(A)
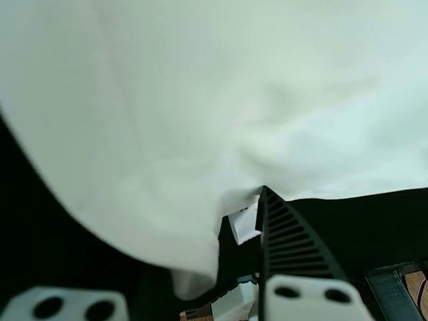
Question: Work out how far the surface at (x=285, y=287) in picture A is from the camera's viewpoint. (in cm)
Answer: 9.5 centimeters.

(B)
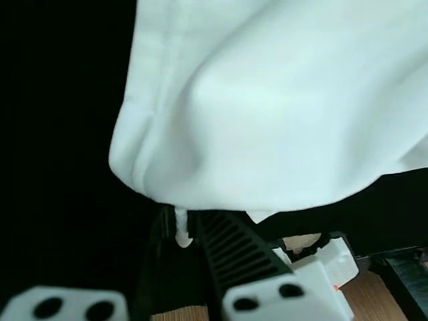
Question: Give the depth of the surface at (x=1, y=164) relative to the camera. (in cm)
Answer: 16.0 centimeters.

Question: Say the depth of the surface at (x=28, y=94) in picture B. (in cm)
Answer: 14.3 centimeters.

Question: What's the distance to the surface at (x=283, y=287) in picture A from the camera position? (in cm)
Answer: 9.5 centimeters.

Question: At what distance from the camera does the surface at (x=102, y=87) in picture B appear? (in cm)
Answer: 14.4 centimeters.

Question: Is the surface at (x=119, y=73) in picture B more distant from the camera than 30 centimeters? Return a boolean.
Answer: False

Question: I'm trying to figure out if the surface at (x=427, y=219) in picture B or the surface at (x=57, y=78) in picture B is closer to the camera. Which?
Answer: The surface at (x=57, y=78) in picture B.

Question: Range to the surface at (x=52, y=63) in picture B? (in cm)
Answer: 13.7 centimeters.

